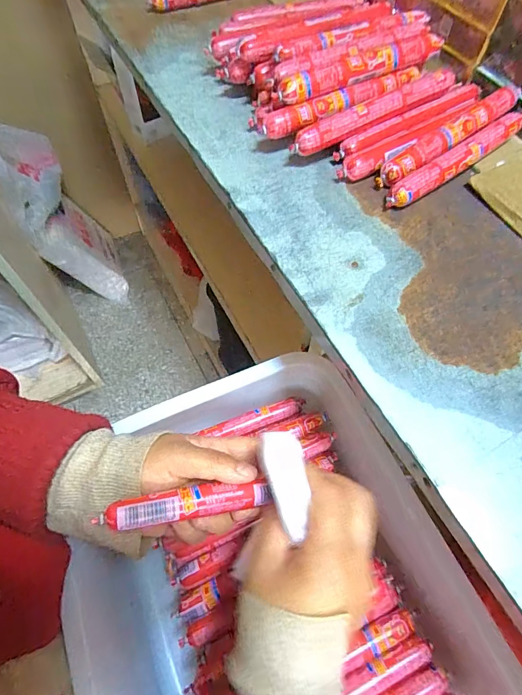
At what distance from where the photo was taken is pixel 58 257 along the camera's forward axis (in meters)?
1.02

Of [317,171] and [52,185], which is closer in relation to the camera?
[317,171]

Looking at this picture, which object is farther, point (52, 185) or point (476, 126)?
point (52, 185)

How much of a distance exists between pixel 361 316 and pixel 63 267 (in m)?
1.02

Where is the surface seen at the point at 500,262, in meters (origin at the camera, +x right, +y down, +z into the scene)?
(0.174, -0.062, 0.280)

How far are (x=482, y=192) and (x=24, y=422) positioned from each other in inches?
15.18

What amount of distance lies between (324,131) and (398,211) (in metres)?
0.09

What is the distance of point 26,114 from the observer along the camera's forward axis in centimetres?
110.0

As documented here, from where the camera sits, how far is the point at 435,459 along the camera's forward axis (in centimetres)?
21.0

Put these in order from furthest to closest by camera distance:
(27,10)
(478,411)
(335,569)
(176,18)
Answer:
(27,10)
(176,18)
(478,411)
(335,569)

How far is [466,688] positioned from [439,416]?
0.744 ft

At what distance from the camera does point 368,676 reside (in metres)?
0.28

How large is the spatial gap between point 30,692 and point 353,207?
0.38m

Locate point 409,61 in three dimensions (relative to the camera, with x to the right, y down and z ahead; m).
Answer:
(0.129, -0.249, 0.337)

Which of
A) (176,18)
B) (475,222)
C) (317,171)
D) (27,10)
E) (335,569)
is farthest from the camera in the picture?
(27,10)

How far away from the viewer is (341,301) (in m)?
0.26

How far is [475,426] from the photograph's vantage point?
0.22 meters

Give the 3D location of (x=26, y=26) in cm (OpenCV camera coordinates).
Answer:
(-52.4, -71.9, 88.5)

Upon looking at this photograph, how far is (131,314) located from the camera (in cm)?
122.9

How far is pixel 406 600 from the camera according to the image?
0.31m

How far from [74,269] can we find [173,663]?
3.259 feet

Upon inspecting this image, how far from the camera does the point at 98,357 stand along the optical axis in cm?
114.2

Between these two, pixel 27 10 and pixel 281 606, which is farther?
pixel 27 10
